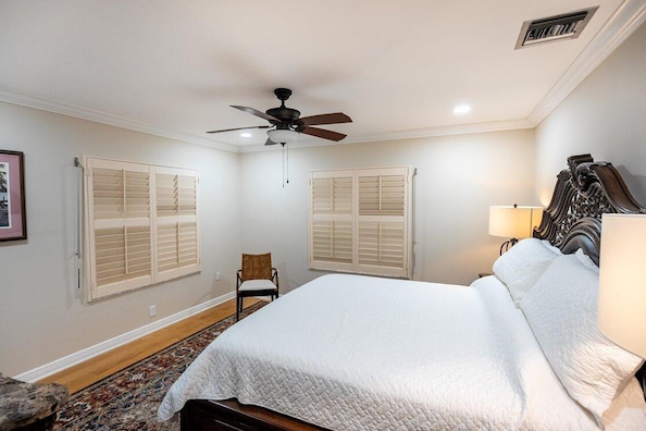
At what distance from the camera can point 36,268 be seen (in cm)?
263

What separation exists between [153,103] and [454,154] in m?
3.36

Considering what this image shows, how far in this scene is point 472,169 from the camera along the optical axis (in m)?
3.68

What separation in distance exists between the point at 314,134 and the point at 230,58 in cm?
101

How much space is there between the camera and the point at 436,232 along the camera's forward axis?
386 centimetres

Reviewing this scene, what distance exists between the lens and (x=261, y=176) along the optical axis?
16.0 feet

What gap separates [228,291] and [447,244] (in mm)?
3346

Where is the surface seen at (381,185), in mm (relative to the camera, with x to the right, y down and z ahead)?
(778, -404, 4077)

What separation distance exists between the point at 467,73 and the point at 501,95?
678mm

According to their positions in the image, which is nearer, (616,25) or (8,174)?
(616,25)

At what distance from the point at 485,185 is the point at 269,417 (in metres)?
3.34

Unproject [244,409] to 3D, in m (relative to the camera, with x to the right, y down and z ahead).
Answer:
(-0.42, 1.04, 1.62)

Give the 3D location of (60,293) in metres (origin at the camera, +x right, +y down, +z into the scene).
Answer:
(-2.48, 0.73, 2.79)

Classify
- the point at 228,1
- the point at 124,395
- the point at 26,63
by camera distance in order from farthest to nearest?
1. the point at 124,395
2. the point at 26,63
3. the point at 228,1

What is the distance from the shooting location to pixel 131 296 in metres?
3.38

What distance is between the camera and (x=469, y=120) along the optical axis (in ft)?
11.2

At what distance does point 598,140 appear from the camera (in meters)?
1.92

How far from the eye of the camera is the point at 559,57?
1968mm

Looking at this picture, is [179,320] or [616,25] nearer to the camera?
[616,25]

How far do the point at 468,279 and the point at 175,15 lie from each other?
150 inches

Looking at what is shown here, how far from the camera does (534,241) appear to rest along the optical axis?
2.50 metres

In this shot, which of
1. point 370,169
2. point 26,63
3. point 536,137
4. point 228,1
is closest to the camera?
point 228,1
